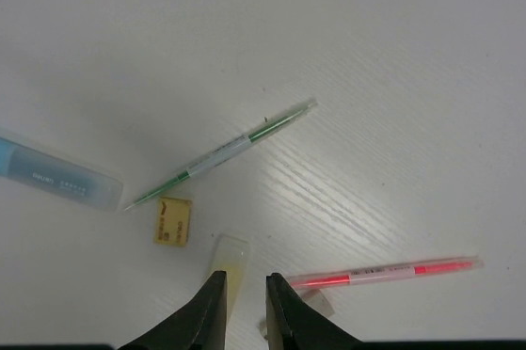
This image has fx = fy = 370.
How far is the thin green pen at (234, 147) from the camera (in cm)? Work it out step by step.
Real span ≈ 14.6 cm
Edges: (133, 202), (316, 103)
Span in pixels = √((316 - 133)² + (202 - 103)²) = 208 px
Depth = focal length · real span / span in pixels = 370 · 14.6 / 208 = 26.0 cm
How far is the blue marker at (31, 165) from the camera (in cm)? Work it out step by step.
Real span ≈ 2.2 cm
Edges: (26, 182), (36, 152)
Span in pixels = √((36 - 26)² + (182 - 152)²) = 32 px
Depth = focal length · real span / span in pixels = 370 · 2.2 / 32 = 25.4 cm
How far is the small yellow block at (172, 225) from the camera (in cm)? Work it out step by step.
Real span ≈ 3.3 cm
Edges: (170, 245), (175, 198)
Span in pixels = √((175 - 170)² + (245 - 198)²) = 47 px
Depth = focal length · real span / span in pixels = 370 · 3.3 / 47 = 26.0 cm
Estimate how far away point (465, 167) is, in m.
0.26
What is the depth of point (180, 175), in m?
0.26
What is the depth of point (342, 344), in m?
0.08
